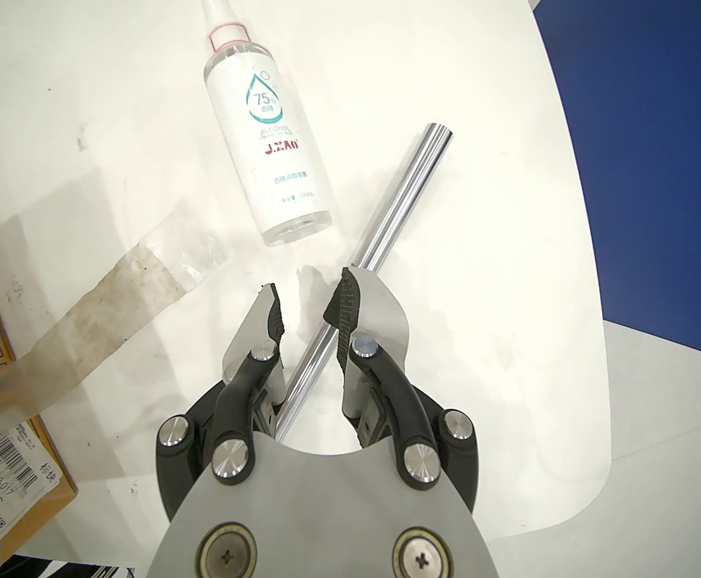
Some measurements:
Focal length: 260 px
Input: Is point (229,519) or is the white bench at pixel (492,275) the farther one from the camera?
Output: the white bench at pixel (492,275)
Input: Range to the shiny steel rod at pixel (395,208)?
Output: approx. 0.152 meters
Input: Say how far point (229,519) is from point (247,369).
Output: approx. 0.040 meters
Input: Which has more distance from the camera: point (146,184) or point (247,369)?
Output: point (146,184)
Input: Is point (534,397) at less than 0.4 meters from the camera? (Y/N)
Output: Y
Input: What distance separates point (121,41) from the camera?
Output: approx. 0.164 meters
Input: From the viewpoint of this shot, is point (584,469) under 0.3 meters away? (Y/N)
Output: Y
